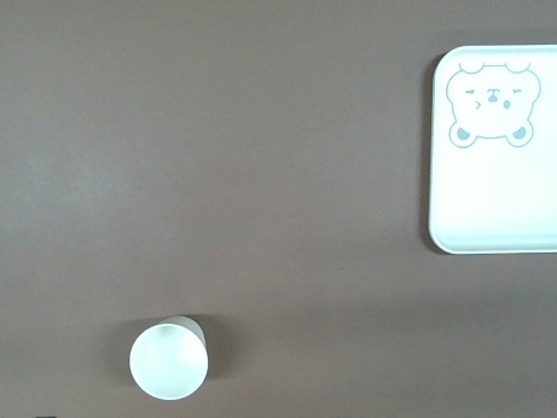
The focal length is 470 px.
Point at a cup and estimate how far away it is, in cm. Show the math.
Location: (169, 359)
Endpoints: (168, 318), (168, 399)
Size in pixels = 399 − 318 = 81 px
Real size ≈ 7.9 cm
Distance from the camera = focal length × real size / size in pixels = 470 × 7.9 / 81 = 45.8 cm
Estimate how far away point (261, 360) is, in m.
0.544
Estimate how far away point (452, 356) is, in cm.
54.3
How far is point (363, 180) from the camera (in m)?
0.519
